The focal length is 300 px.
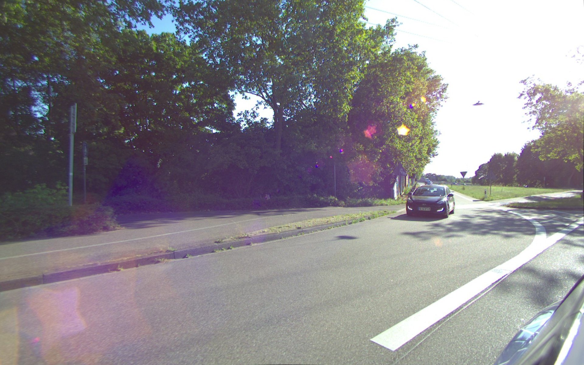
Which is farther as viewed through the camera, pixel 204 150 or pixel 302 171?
pixel 302 171

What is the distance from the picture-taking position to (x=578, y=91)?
2263cm

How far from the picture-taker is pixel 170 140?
16.2 m

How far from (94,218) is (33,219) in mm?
1287

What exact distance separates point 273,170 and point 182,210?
18.8ft

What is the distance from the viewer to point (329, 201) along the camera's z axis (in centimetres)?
1870

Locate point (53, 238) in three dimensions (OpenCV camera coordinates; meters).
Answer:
(-5.36, 1.31, 6.91)

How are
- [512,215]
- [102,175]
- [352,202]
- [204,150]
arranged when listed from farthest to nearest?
[352,202]
[204,150]
[102,175]
[512,215]

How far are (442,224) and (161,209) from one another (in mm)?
11806

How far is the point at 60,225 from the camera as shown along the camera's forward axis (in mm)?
7601

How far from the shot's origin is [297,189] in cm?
1917

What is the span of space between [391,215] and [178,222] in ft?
30.3

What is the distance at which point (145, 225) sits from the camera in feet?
30.0

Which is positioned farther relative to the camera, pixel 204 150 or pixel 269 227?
pixel 204 150

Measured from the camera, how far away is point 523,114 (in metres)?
31.9

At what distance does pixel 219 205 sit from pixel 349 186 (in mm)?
10942

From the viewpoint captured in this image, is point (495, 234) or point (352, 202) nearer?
point (495, 234)

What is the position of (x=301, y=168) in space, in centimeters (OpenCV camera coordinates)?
(84, -68, 1941)

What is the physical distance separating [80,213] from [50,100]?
46.4 feet

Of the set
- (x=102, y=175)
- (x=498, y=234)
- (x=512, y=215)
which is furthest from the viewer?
(x=102, y=175)

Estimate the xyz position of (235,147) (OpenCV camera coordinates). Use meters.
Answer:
(-2.86, -1.61, 16.34)

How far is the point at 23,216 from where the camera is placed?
23.3ft

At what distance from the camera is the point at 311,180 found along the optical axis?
20.0 metres
